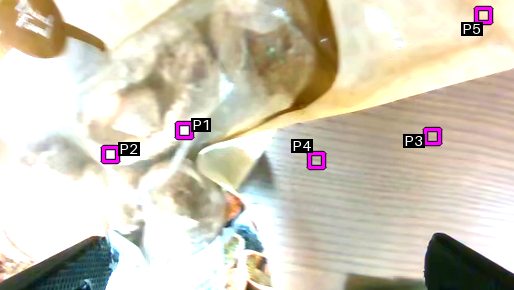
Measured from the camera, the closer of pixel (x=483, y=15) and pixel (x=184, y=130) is pixel (x=483, y=15).
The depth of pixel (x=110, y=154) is 94 mm.
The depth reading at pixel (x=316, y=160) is 138 mm.
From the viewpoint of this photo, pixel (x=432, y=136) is 137 mm away.
